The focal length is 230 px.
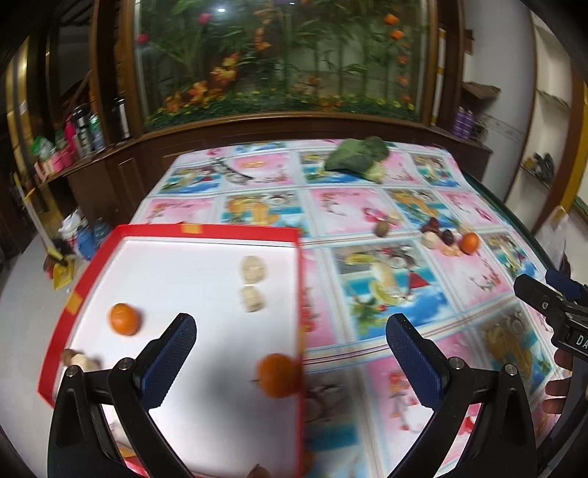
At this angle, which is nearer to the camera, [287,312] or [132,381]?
[132,381]

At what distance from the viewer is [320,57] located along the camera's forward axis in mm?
877

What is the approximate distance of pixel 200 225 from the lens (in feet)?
0.82

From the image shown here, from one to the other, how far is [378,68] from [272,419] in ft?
4.90

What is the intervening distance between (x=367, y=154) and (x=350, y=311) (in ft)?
0.99

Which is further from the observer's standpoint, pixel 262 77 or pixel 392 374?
pixel 262 77

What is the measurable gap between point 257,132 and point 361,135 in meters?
0.57

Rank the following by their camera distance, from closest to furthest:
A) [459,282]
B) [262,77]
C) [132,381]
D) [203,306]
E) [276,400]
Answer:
[132,381], [276,400], [203,306], [459,282], [262,77]

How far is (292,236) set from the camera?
0.26 meters

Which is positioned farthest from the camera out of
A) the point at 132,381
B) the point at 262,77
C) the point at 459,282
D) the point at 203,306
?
the point at 262,77

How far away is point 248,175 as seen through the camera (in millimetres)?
416

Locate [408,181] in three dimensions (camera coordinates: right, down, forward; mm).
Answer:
(246, -143, 418)

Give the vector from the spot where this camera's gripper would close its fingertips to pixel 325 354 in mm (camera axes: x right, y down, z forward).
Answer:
(29, 54, 45)

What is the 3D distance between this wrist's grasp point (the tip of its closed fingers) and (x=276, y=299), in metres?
0.08

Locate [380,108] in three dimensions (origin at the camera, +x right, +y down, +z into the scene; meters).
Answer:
(0.511, -0.810, 1.054)

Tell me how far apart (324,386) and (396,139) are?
135.9cm

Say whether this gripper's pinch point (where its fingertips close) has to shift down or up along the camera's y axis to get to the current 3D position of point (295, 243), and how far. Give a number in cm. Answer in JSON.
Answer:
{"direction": "up", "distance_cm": 4.1}

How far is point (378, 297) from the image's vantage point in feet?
0.71

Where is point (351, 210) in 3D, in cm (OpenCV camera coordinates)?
(9.0, -5.8, 32.9)

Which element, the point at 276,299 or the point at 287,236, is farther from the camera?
the point at 287,236

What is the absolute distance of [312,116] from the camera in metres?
1.02

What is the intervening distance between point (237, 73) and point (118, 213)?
1053mm

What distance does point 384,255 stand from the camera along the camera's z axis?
0.26 m

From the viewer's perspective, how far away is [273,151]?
0.47 meters

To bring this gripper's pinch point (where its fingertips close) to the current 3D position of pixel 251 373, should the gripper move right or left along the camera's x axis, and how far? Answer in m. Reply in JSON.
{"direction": "left", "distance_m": 0.031}

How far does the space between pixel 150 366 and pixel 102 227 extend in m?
1.44

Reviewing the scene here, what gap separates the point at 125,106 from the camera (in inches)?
33.42
